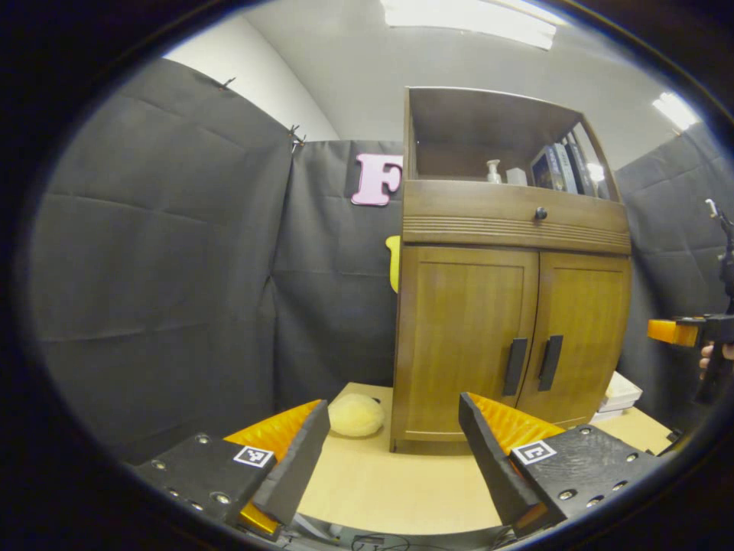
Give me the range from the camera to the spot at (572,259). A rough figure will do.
0.41 meters, roughly.
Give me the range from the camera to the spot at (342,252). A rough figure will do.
1.16 meters, roughly.
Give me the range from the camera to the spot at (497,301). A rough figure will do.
0.47 meters, roughly.
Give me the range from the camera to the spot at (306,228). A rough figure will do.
1.19 meters, roughly.
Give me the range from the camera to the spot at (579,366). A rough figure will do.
0.39 meters, roughly.
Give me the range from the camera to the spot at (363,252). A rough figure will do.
1.15 meters, roughly.
